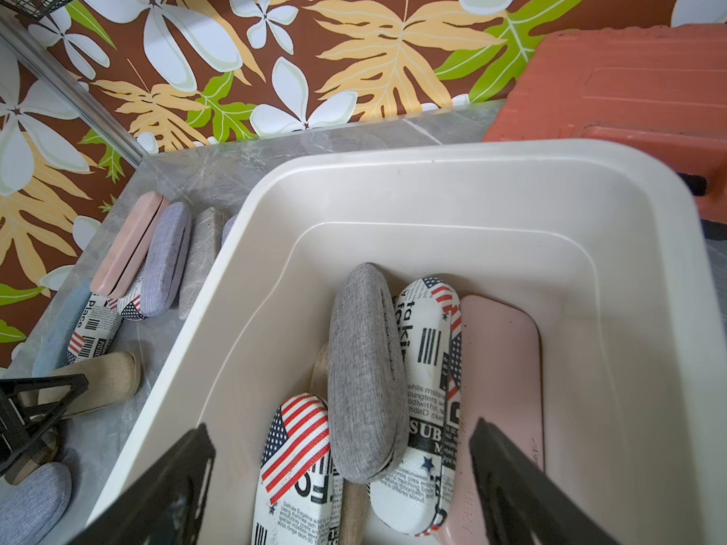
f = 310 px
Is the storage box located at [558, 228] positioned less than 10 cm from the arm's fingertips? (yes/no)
No

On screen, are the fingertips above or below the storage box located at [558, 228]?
Below

